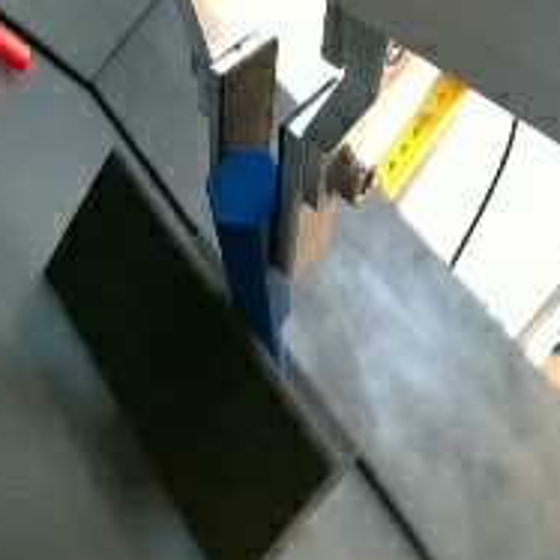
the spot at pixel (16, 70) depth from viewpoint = 0.32 m.
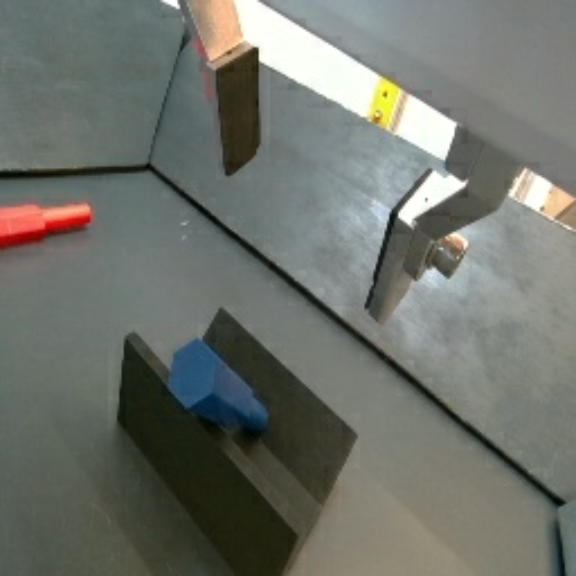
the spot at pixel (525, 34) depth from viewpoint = 0.05 m.
